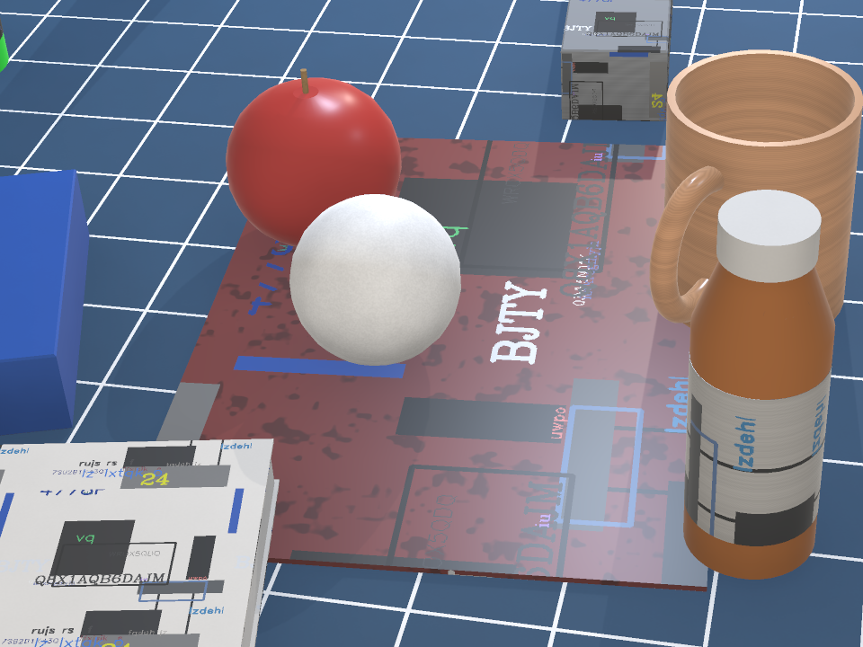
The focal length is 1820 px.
### Does the bottle @ <758, 391> measure less than 6 centimetres from side to side? Return a boolean.
true

### Exceeds 3 centimetres in width: the ball? Return a boolean.
true

### Which one is closer up, the bottle @ <758, 391> or the mug?
the bottle

